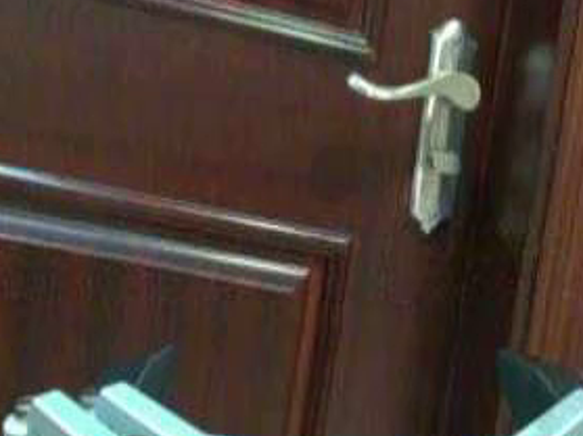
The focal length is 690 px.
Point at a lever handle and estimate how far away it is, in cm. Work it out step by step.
Location: (454, 86)
Opposite edges: (356, 91), (479, 91)
Size in pixels = 479 - 356 = 123 px
Physical size ≈ 11.8 cm
Distance from the camera = focal length · physical size / size in pixels = 690 · 11.8 / 123 = 66.2 cm
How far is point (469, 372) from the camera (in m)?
0.65
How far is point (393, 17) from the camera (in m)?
0.65
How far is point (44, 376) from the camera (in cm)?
60.9
